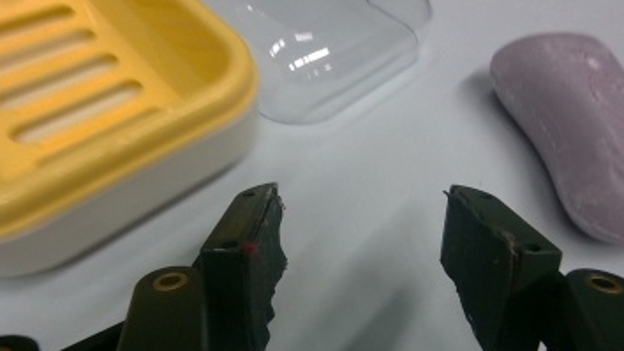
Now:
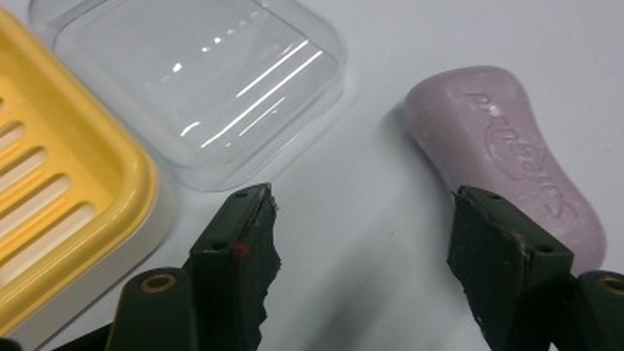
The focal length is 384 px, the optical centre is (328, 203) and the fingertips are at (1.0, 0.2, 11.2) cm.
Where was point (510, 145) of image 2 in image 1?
[614, 93]
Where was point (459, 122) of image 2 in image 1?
[559, 71]
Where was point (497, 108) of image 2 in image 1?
[596, 62]
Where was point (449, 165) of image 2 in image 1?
[546, 114]
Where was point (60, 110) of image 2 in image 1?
[144, 17]
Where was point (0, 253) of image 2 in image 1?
[52, 146]
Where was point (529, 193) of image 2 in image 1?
out of view
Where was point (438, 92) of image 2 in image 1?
[533, 45]
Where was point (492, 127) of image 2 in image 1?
[594, 77]
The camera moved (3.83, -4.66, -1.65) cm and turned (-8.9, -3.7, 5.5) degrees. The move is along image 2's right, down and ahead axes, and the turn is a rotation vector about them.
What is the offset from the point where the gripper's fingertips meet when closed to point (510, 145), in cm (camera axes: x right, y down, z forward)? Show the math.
In image 1: (614, 93)
Lens distortion: small
Without the rotation = (614, 93) rotated by (8.9, 3.7, -5.5) degrees = (660, -16)
Shift in y = -16 − 145 = -161 px
Pixels from centre = -16 − 203 = -219 px
Depth = (focal length × move down − pixels from centre × move ahead) / shift = (384 × (-4.66) − (-219) × (-1.65)) / (-161) = (-1789.44 − 361.35) / (-161) = -2150.79 / (-161) = 13.4 cm
Right of the camera = (x − centre x) × depth / focal length = (510 − 328) × 13.4 / 384 = 6.4 cm
Down from the camera = (y − centre y) × depth / focal length = (145 − 203) × 13.4 / 384 = -2.0 cm
Offset = (right, down, depth) − fingertips = (6.4, -2.0, 13.4) − (1.0, 0.2, 11.2) = (5.4, -2.2, 2.2) cm
Between the fingers? no
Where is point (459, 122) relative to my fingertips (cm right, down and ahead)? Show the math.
In image 1: (559, 71)
Lens distortion: small
Without the rotation = (559, 71) rotated by (8.9, 3.7, -5.5) degrees = (595, -34)
Shift in y = -34 − 122 = -156 px
Pixels from centre = -34 − 203 = -237 px
Depth = (focal length × move down − pixels from centre × move ahead) / shift = (384 × (-4.66) − (-237) × (-1.65)) / (-156) = (-1789.44 − 391.05) / (-156) = -2180.49 / (-156) = 14.0 cm
Right of the camera = (x − centre x) × depth / focal length = (459 − 328) × 14.0 / 384 = 4.8 cm
Down from the camera = (y − centre y) × depth / focal length = (122 − 203) × 14.0 / 384 = -3.0 cm
Offset = (right, down, depth) − fingertips = (4.8, -3.0, 14.0) − (1.0, 0.2, 11.2) = (3.8, -3.2, 2.8) cm
Between the fingers? no
